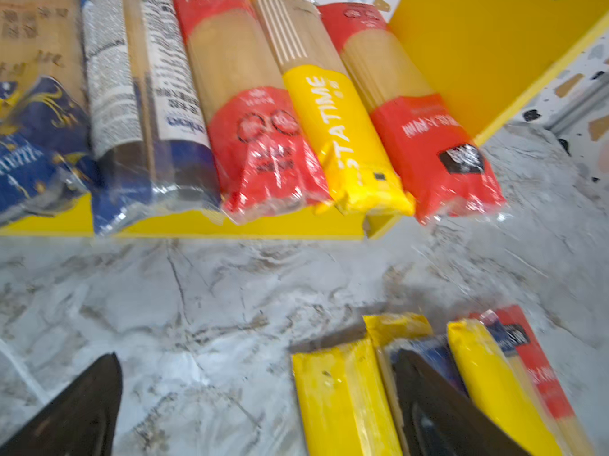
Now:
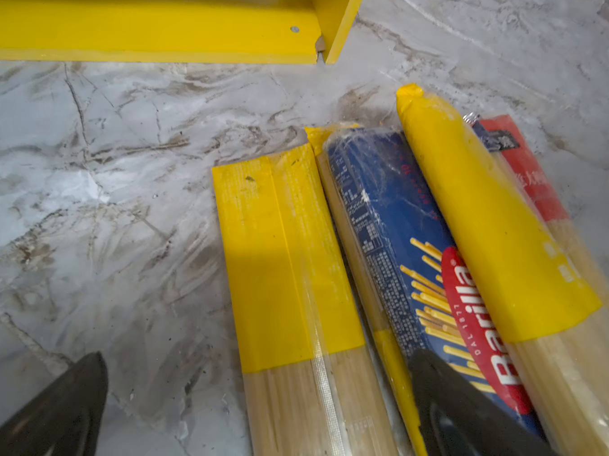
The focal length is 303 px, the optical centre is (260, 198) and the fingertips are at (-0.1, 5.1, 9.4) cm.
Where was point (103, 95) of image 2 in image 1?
[198, 273]
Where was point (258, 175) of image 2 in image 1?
[333, 370]
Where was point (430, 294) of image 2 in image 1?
out of view
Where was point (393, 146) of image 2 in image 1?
[443, 362]
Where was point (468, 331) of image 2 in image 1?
out of view
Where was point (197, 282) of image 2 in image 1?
out of view
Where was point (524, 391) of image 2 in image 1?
out of view
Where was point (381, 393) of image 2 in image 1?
out of view
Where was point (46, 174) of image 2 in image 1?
[157, 356]
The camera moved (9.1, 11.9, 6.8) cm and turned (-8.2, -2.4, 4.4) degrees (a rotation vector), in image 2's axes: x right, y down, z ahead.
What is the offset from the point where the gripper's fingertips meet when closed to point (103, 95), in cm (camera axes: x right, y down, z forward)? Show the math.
Same point in image 1: (198, 273)
Lens distortion: small, but non-square pixels can throw off triangulation
Depth ≈ 27.2 cm
Right of the camera ≈ -14.1 cm
Down from the camera ≈ -8.7 cm
Offset = (right, down, depth) - fingertips = (-14.1, -8.7, 27.2) - (-0.1, 5.1, 9.4) = (-14.0, -13.8, 17.8) cm
Would the fingertips close on that exact spot? no
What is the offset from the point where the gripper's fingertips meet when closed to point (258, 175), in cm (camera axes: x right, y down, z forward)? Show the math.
Same point in image 1: (333, 370)
Lens distortion: small, but non-square pixels can throw off triangulation
Depth ≈ 23.0 cm
Right of the camera = (x - centre x) × depth / focal length = (258 - 260) × 23.0 / 303 = -0.2 cm
Down from the camera = (y - centre y) × depth / focal length = (175 - 198) × 23.0 / 303 = -1.7 cm
Offset = (right, down, depth) - fingertips = (-0.2, -1.7, 23.0) - (-0.1, 5.1, 9.4) = (-0.1, -6.8, 13.6) cm
Would the fingertips close on that exact spot? no
